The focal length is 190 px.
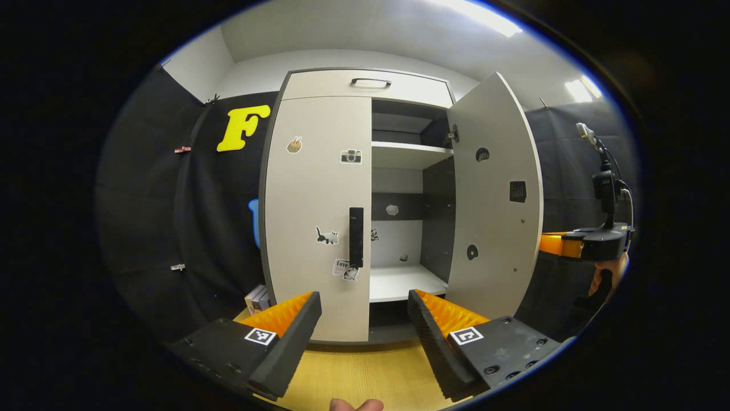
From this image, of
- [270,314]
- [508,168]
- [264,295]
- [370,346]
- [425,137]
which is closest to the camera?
[270,314]

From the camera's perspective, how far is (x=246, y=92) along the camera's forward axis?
757mm

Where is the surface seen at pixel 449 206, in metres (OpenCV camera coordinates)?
(0.269, -0.008, 0.522)

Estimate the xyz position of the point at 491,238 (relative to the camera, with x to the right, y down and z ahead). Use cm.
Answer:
(27.4, 7.3, 31.4)

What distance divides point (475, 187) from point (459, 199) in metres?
0.08

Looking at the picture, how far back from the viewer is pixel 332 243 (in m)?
0.41

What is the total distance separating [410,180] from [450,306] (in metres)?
0.68

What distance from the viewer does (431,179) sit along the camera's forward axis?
2.123 feet

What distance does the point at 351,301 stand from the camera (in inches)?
16.67

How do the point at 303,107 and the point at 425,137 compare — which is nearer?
the point at 303,107

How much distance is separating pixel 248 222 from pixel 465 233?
891 mm

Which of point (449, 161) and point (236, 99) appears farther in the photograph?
point (236, 99)

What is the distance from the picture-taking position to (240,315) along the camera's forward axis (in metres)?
0.58

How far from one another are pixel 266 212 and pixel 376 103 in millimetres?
459

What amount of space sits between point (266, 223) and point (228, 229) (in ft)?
1.85

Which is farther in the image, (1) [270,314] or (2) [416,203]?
(2) [416,203]

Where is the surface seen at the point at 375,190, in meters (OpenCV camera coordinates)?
(0.053, -0.080, 0.722)

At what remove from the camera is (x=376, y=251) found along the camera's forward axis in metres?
0.73

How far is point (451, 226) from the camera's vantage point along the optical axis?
1.669ft

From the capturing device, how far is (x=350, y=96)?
1.365ft

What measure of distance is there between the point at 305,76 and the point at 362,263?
2.078ft

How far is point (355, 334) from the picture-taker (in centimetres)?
43.1

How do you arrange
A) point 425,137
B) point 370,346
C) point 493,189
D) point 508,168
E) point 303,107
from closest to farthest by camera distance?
point 508,168 → point 493,189 → point 303,107 → point 370,346 → point 425,137
